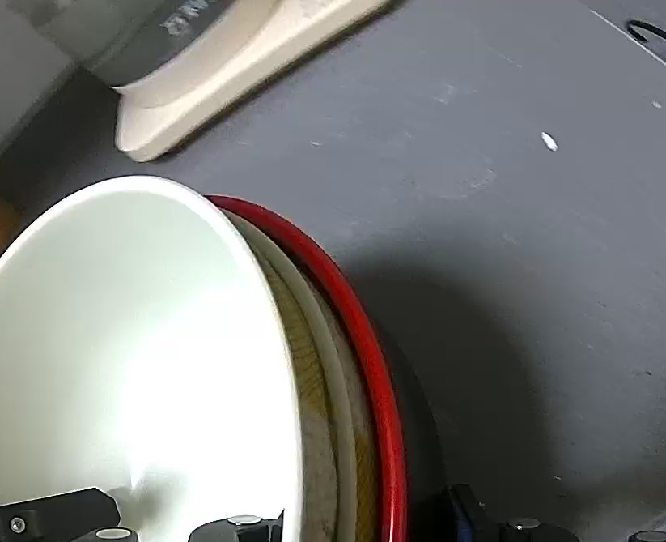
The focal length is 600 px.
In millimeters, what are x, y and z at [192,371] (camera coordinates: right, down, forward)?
(-45, 31, 184)

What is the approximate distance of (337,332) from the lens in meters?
0.12

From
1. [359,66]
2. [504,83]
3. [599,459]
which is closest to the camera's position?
[599,459]

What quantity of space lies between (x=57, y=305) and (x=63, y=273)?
12 millimetres

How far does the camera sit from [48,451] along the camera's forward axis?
0.18 m

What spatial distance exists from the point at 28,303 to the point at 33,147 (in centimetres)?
40.8

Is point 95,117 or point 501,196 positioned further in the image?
point 95,117

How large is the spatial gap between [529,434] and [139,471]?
13.3 centimetres

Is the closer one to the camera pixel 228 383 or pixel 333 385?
pixel 333 385

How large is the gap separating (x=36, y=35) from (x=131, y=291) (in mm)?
404

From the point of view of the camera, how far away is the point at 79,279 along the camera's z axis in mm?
172

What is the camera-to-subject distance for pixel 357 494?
4.07 inches

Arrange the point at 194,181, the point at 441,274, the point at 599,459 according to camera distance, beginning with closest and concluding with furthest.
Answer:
the point at 599,459
the point at 441,274
the point at 194,181

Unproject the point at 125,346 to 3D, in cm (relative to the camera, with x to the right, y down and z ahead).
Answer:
(-6.7, 2.3, 18.5)

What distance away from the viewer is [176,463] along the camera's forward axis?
18.3 cm

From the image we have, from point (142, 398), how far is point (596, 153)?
0.636 feet

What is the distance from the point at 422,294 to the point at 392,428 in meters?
0.13

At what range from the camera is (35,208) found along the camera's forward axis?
0.50 m

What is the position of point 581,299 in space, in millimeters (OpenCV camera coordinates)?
(88, 9, 201)

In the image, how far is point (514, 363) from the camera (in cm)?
20.4

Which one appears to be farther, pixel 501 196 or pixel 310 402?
pixel 501 196

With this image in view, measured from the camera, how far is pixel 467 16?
30.2 centimetres

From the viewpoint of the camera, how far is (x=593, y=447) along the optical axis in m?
0.18
